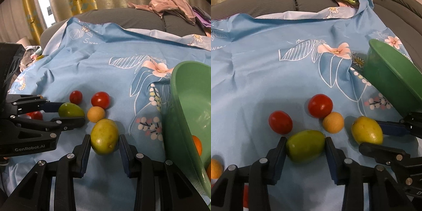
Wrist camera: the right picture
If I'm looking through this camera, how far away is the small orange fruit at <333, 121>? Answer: around 0.123 meters
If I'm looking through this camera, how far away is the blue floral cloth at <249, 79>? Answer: around 0.153 meters
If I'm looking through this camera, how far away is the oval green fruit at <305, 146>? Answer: around 0.098 meters
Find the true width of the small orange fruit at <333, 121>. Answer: around 0.027 meters
